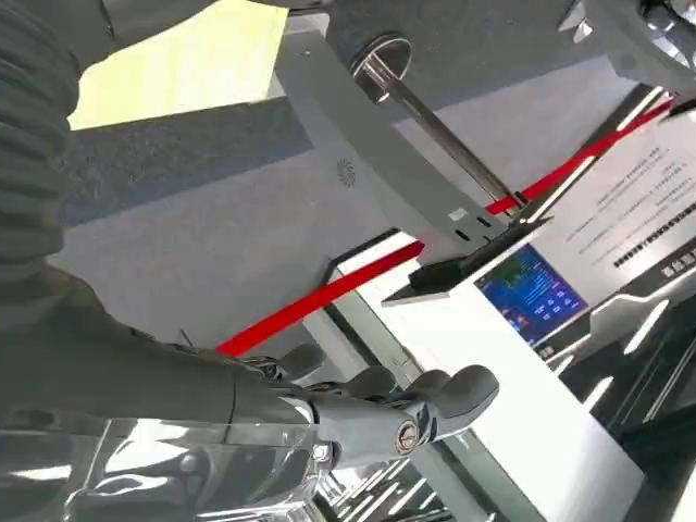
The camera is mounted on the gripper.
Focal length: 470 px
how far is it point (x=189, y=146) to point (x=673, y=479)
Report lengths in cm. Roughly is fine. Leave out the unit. 366
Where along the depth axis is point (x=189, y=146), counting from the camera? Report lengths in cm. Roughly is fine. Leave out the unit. 175
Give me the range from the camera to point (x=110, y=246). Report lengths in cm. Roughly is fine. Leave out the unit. 186
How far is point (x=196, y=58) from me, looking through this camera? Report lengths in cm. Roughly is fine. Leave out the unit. 52
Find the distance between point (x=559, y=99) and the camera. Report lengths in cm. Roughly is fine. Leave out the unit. 427
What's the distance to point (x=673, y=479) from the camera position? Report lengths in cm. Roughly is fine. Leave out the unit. 306
